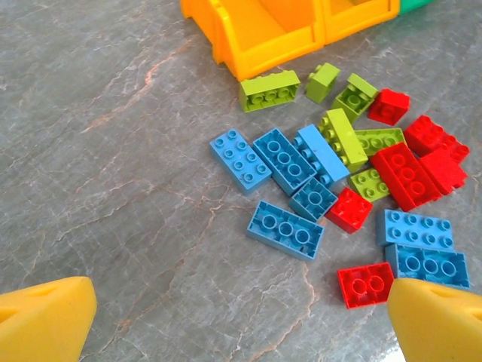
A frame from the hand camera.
to get centred horizontally in the frame, the blue lego at pixel <432, 265> needs to go left.
In this picture, the blue lego at pixel <432, 265> is positioned, with respect to the light blue plastic brick at pixel <273, 226>, to the right.
